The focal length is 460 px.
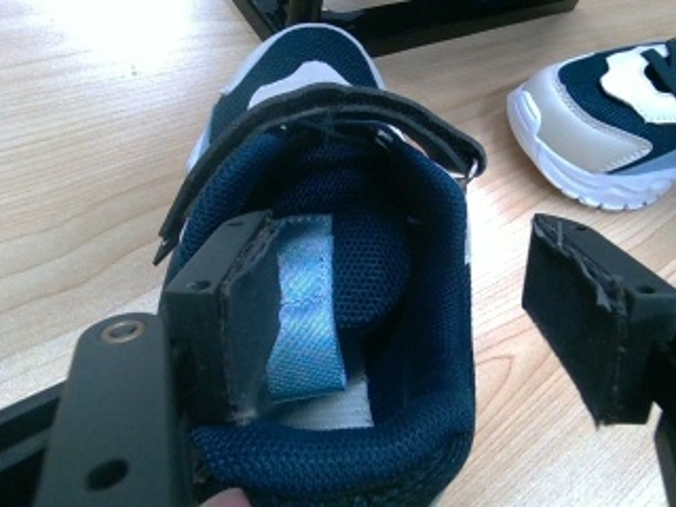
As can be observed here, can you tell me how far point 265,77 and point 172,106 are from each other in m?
0.07

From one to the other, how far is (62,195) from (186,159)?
0.166ft

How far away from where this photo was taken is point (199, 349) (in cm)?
7.3

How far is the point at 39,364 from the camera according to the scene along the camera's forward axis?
158 mm

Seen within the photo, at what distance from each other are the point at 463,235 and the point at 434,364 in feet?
0.10

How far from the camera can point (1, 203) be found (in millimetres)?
184

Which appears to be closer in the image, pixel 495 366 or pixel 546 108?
pixel 495 366

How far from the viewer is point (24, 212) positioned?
184mm

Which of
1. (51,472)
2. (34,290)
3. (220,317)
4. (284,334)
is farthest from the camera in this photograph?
(34,290)

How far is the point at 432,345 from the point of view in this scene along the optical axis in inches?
4.06

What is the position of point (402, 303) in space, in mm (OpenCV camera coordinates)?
(18, 14, 128)

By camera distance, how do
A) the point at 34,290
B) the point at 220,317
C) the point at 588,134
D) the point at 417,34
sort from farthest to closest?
the point at 417,34
the point at 588,134
the point at 34,290
the point at 220,317

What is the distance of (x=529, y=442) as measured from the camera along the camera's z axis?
0.576 ft

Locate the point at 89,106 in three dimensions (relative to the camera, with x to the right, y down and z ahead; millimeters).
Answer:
(-112, -67, 215)

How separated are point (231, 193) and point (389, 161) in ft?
0.16

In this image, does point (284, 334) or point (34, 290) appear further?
point (34, 290)

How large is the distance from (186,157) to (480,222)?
0.469 feet

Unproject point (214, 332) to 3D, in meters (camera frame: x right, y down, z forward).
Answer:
(-0.019, 0.012, 0.072)

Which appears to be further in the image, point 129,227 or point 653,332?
point 129,227

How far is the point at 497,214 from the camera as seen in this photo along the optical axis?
23.1 centimetres

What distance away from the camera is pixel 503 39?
0.31 meters

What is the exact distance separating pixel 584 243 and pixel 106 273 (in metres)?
0.16

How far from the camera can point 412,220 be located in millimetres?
126
